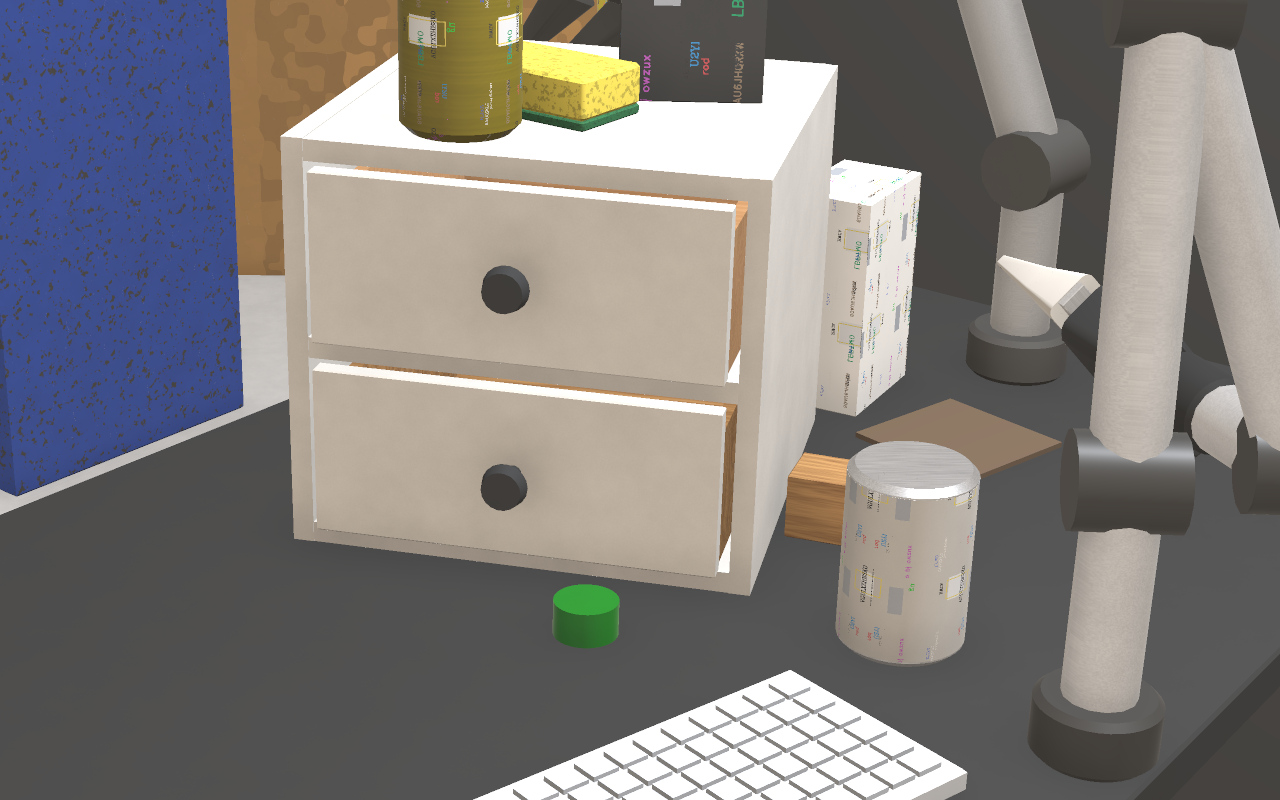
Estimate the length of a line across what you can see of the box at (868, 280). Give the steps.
Actual span ~ 17.9 cm
Edge pixels: (860, 411), (876, 165)
Span in the image = sqrt((876 - 860)**2 + (411 - 165)**2) = 247 px
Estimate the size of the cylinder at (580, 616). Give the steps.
Actual span ~ 3.7 cm
Edge pixels: (553, 616), (618, 616)
Span in the image = 618 - 553 = 65 px
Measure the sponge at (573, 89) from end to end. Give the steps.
Actual span ~ 7.2 cm
Edge pixels: (522, 80), (636, 102)
Span in the image = sqrt((636 - 522)**2 + (102 - 80)**2) = 116 px
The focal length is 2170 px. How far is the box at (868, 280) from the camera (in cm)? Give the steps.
Depth = focal length * actual span / span in the image = 2170 * 17.9 / 247 = 157.3 cm
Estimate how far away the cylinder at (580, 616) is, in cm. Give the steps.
Depth = focal length * actual span / span in the image = 2170 * 3.7 / 65 = 123.5 cm
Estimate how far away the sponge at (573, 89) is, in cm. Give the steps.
Depth = focal length * actual span / span in the image = 2170 * 7.2 / 116 = 134.7 cm
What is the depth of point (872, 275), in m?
1.528
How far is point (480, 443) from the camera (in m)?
1.284
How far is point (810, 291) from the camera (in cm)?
143.8
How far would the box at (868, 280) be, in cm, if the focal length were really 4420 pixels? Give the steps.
Depth = focal length * actual span / span in the image = 4420 * 17.9 / 247 = 320.3 cm
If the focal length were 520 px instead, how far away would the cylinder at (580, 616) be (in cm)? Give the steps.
Depth = focal length * actual span / span in the image = 520 * 3.7 / 65 = 29.6 cm
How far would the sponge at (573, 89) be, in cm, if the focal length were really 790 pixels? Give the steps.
Depth = focal length * actual span / span in the image = 790 * 7.2 / 116 = 49.0 cm
